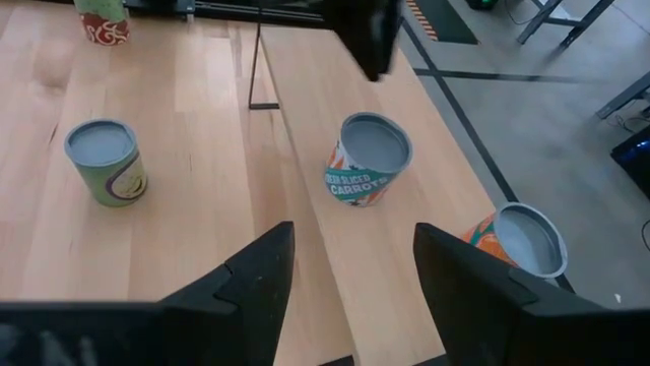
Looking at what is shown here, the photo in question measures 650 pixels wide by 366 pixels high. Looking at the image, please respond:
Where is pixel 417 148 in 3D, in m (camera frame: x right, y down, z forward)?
(0.105, -0.036, 0.367)

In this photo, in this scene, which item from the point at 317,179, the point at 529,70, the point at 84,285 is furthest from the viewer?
the point at 529,70

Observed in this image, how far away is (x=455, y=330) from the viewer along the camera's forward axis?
7.8 centimetres

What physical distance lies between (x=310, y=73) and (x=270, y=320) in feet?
1.15

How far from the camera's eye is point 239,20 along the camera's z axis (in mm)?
651

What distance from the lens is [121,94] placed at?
0.48m

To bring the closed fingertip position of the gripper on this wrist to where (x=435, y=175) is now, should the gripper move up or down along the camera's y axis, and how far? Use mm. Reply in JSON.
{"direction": "up", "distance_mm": 24}

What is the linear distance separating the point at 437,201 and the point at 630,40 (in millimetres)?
4672

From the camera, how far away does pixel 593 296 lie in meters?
1.59

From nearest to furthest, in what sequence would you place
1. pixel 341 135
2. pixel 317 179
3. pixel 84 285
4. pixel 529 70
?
pixel 341 135, pixel 317 179, pixel 84 285, pixel 529 70

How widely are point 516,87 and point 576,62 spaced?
1034 mm

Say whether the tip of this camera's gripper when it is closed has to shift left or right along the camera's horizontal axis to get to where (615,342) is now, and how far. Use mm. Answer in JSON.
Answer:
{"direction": "right", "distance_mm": 26}

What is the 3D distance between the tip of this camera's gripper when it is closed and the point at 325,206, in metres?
0.19

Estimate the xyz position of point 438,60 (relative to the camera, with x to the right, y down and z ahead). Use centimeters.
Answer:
(83.5, -88.0, 239.1)

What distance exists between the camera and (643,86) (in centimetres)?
235.4

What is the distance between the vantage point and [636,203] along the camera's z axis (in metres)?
2.06

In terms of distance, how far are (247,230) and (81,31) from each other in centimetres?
44.4

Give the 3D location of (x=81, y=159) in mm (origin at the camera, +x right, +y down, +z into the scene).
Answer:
(-243, -22, 326)

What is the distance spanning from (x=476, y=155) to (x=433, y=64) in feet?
2.62

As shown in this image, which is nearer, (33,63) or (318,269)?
(318,269)

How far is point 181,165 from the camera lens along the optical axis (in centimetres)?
44.5

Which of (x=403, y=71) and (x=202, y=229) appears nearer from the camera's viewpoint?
(x=202, y=229)

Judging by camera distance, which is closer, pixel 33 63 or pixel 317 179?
pixel 317 179

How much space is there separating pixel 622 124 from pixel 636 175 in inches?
23.19

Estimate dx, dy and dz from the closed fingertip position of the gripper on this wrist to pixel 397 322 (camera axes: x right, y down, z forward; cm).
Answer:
(4.7, 9.2, 14.5)

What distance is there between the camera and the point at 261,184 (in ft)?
1.51

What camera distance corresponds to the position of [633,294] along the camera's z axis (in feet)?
5.43
